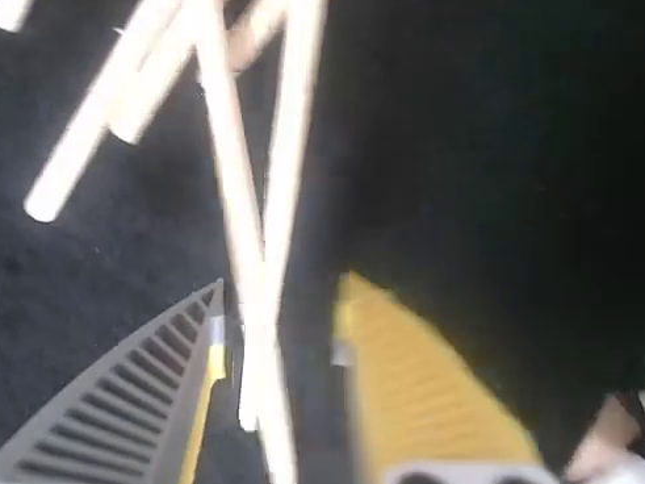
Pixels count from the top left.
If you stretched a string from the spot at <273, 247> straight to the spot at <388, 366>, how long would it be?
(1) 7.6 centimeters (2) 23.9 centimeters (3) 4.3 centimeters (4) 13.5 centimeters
(3)

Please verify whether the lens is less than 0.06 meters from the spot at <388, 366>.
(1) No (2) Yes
(1)

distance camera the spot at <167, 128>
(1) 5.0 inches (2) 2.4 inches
(1)

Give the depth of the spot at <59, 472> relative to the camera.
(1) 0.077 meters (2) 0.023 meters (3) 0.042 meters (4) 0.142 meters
(1)

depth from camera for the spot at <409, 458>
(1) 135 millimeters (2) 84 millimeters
(2)

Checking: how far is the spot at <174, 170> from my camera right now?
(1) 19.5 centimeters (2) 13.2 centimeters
(2)

